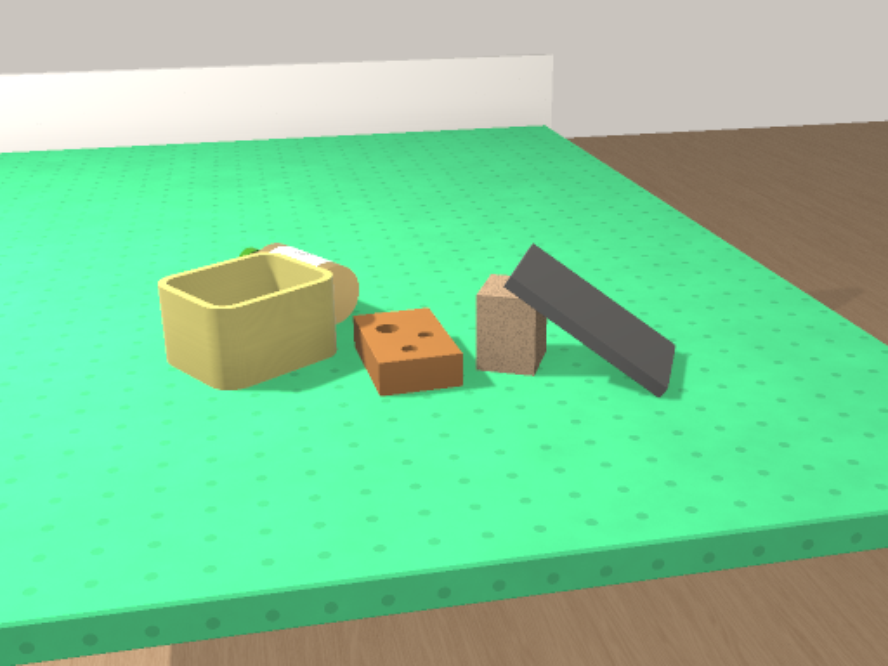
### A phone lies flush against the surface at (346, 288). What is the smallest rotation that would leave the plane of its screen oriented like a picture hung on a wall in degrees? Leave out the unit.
0

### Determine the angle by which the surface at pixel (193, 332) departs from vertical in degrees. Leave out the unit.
0

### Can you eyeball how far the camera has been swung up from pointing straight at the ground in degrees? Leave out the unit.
68

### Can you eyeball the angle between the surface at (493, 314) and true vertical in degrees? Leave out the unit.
0

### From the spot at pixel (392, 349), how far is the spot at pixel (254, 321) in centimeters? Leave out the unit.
11.6

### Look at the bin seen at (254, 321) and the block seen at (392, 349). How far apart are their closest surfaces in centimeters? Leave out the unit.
1.7

